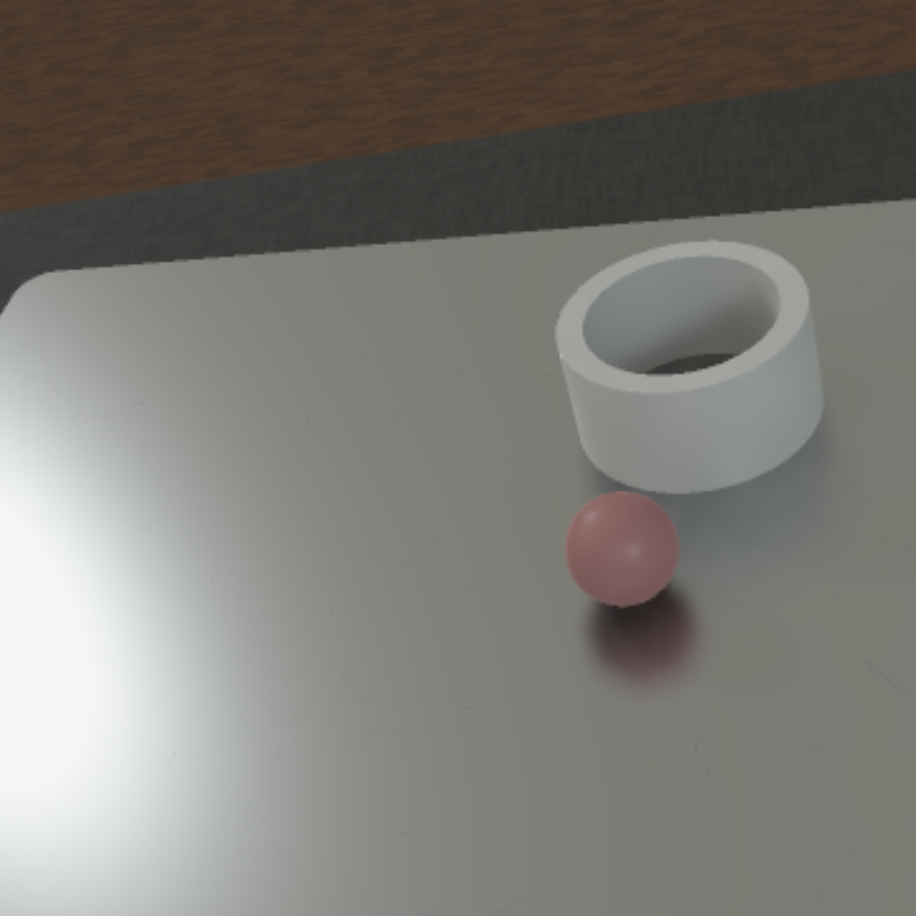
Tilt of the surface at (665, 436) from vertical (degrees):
0
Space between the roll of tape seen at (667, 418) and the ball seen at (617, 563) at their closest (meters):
0.03
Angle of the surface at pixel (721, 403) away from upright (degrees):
0
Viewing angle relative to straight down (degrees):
53
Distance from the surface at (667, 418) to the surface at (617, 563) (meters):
0.07
